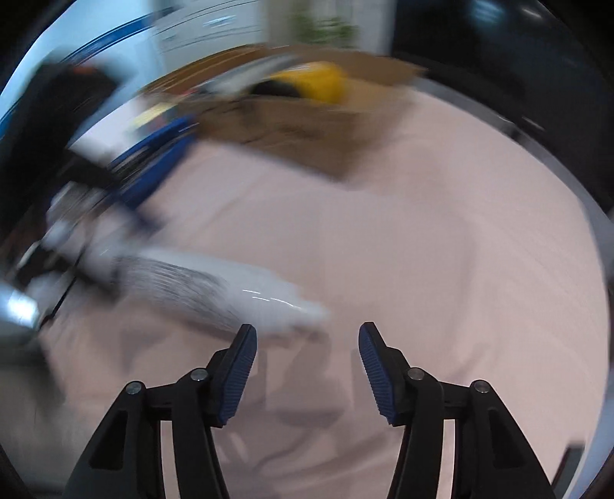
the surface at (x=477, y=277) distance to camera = 0.18 meters.
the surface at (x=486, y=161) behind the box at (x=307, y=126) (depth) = 0.08 meters.
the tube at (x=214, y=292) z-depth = 0.15 meters.
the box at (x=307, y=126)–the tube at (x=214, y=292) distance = 0.16 meters.
